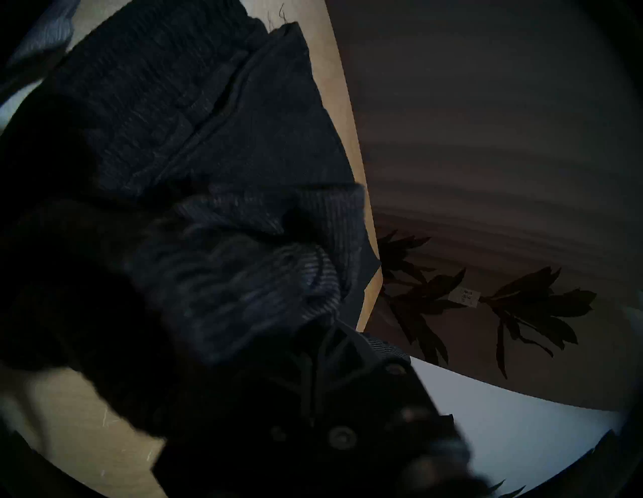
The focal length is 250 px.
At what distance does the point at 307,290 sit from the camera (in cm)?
9.4

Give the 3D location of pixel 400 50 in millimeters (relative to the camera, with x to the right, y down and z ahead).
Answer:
(233, -540, 593)

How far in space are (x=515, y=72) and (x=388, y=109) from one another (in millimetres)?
385

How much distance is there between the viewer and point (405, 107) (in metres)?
0.726

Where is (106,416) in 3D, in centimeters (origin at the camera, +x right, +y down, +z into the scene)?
(-12.9, 10.5, 11.7)

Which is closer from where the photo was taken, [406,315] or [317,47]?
[317,47]

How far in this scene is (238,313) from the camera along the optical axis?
0.076 metres

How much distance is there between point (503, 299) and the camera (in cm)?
94.8

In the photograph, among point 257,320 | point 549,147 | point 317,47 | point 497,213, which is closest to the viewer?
point 257,320

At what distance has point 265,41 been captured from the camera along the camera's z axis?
13.5cm

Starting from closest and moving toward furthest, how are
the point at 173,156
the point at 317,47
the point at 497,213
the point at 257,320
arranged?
the point at 257,320, the point at 173,156, the point at 317,47, the point at 497,213

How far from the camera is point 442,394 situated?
0.640m

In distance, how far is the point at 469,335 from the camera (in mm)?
1047

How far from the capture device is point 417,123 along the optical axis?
75.4 cm

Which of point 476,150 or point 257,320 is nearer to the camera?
point 257,320

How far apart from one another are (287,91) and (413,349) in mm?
1153

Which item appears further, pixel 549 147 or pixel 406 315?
pixel 406 315

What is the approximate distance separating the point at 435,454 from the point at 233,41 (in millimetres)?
197

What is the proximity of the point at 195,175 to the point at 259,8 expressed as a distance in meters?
0.133

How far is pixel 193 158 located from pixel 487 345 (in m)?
1.313

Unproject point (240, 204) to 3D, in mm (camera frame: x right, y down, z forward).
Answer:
(-27, -15, 86)

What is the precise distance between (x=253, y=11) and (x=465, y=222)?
111.8 cm

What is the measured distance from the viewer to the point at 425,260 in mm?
1316
